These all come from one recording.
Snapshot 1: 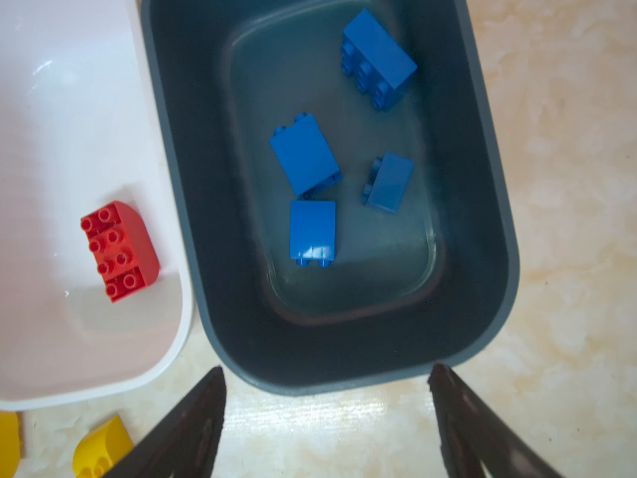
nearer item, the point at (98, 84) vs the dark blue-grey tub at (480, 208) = dark blue-grey tub at (480, 208)
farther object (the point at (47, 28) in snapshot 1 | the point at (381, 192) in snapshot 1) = point at (47, 28) in snapshot 1
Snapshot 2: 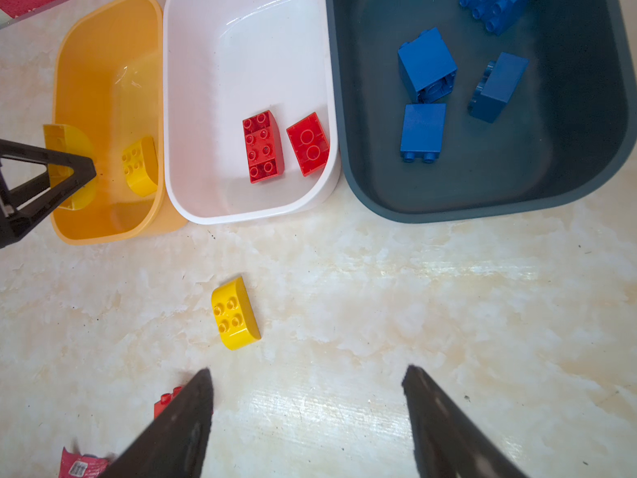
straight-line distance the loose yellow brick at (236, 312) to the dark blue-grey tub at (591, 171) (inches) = 11.0
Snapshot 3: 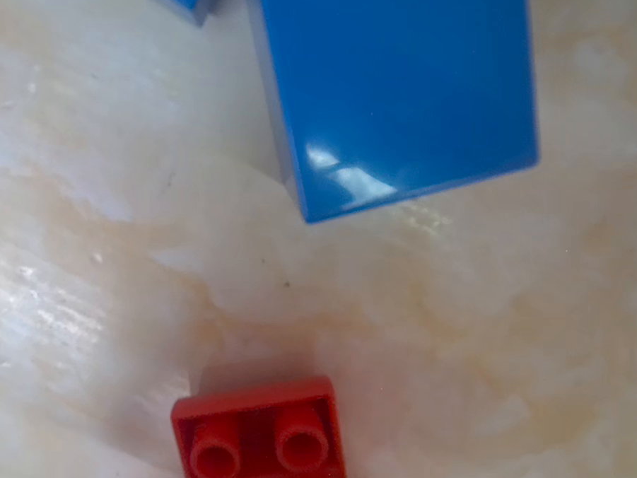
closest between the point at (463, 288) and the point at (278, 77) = point at (278, 77)
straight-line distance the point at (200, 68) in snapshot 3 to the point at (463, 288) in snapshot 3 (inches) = 2.7
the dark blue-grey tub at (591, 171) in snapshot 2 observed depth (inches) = 6.4
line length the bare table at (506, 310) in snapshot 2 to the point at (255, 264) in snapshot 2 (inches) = 8.8
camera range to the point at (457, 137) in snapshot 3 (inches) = 2.7
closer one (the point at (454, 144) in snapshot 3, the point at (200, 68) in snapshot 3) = point at (454, 144) in snapshot 3
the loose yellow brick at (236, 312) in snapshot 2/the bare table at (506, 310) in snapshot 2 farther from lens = loose yellow brick
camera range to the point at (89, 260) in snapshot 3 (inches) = 3.7
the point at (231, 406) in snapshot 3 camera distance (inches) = 3.5
